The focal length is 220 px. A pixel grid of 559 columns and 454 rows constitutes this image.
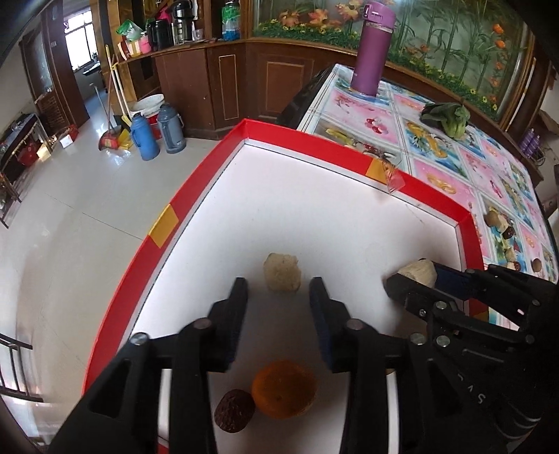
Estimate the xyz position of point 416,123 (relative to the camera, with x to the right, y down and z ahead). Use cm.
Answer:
(27.3, -21.1, 31.9)

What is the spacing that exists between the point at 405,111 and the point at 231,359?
0.493 meters

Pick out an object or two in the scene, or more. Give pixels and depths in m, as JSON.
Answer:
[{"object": "dark wrinkled fruit", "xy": [233, 410], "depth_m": 0.077}, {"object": "pale lumpy fruit", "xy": [281, 271], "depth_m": 0.122}, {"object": "red-walled tray", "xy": [307, 140], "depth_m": 0.181}]

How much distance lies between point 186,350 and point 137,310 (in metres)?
0.075

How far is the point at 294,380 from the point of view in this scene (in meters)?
0.081

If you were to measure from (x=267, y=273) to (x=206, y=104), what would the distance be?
1419mm

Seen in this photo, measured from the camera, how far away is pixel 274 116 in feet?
4.328

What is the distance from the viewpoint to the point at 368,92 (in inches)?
14.23

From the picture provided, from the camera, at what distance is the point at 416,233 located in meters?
0.170

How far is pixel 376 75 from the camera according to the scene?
1.068ft

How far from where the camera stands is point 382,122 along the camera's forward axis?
29.5 cm

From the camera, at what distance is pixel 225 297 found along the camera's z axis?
12.5 centimetres

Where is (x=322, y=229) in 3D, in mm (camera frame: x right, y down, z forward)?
(34, 0, 158)

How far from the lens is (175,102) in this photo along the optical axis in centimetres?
119.0

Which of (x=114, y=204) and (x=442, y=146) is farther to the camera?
(x=114, y=204)

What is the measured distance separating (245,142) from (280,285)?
14.4 cm

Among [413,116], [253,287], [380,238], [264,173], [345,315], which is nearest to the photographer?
[345,315]

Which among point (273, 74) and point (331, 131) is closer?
point (331, 131)
